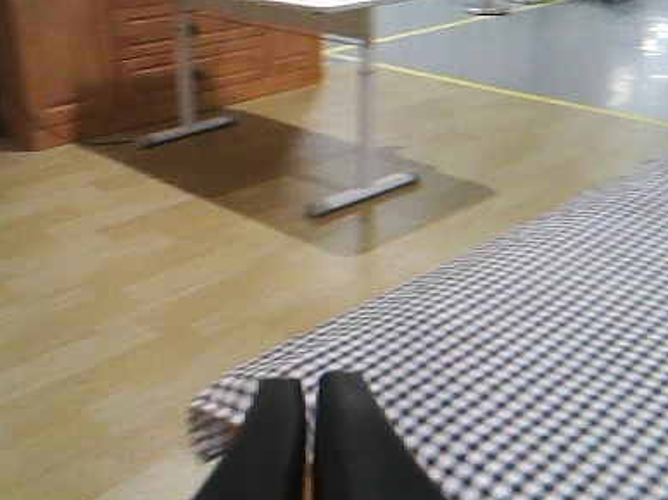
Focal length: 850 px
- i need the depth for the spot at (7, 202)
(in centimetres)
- Around 286.2 centimetres.
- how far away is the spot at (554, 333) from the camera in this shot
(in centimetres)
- Around 99.3 centimetres.
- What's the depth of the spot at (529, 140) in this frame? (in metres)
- Around 3.495 metres.
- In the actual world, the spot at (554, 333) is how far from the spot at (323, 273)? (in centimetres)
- Around 142.2 centimetres.
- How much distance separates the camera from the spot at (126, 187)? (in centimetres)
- Around 300.6 centimetres.
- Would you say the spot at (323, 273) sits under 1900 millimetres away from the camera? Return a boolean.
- False
